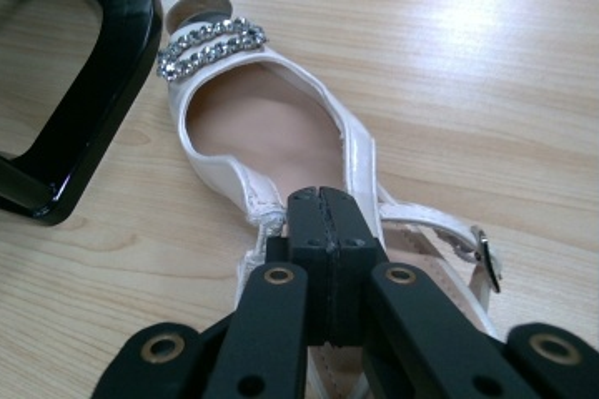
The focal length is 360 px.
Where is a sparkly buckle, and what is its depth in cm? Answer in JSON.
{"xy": [178, 68], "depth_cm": 18.0}
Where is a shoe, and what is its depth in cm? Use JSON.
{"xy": [273, 140], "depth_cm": 19.0}
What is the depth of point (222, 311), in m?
0.171
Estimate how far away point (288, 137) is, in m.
0.189
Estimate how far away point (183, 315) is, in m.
0.173
